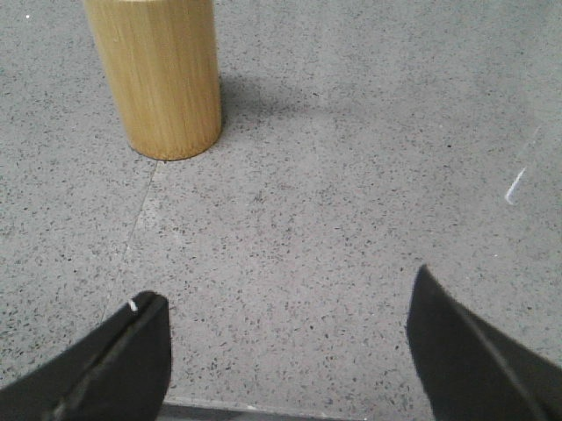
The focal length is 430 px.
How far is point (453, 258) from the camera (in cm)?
29.6
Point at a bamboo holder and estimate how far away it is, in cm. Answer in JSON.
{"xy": [156, 44], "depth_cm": 26.6}
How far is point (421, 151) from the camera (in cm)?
35.9
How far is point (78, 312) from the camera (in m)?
0.266
